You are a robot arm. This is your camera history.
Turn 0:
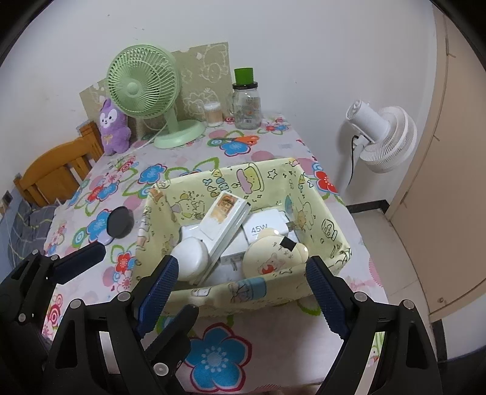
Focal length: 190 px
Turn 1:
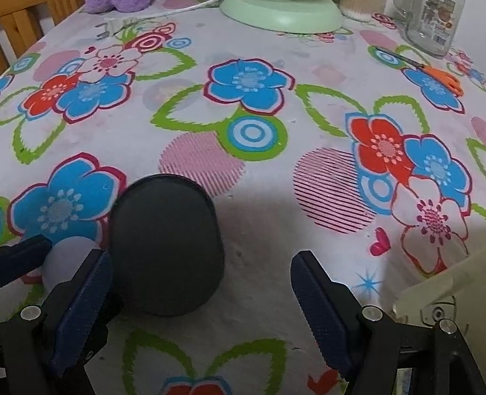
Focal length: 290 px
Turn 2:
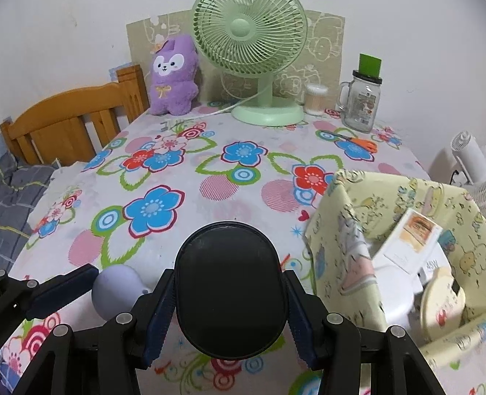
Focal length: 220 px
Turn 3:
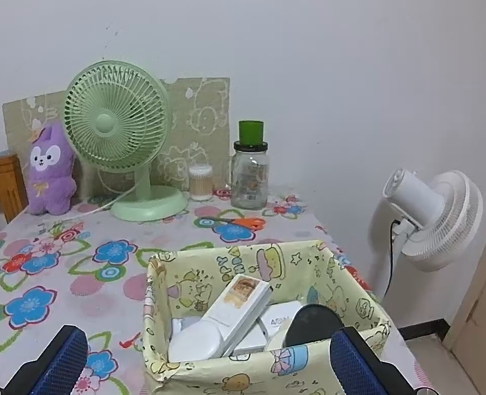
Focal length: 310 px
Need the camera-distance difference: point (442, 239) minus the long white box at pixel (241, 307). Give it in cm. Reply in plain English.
In this image, point (442, 239) is behind the long white box at pixel (241, 307) by roughly 34.9 cm.
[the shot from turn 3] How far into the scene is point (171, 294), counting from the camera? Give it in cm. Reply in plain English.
Point (171, 294) is at a depth of 32.5 cm.
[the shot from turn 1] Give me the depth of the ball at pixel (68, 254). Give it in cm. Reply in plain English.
Measured from the camera, the ball at pixel (68, 254) is 12.3 cm away.
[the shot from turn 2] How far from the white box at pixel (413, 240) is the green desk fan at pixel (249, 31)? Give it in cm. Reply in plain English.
Straight-line distance, the green desk fan at pixel (249, 31) to the white box at pixel (413, 240): 37.3 cm.
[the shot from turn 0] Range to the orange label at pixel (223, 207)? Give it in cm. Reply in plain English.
The orange label at pixel (223, 207) lies at roughly 22.6 cm from the camera.
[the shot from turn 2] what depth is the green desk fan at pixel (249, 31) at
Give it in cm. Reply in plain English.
The camera sees the green desk fan at pixel (249, 31) at a depth of 30.2 cm.
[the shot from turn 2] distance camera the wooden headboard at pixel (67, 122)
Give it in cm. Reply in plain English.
The wooden headboard at pixel (67, 122) is at a depth of 63.0 cm.
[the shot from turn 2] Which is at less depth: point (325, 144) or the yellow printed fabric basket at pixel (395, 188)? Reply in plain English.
Comparing point (325, 144) with the yellow printed fabric basket at pixel (395, 188), the nearer to the camera is the yellow printed fabric basket at pixel (395, 188).
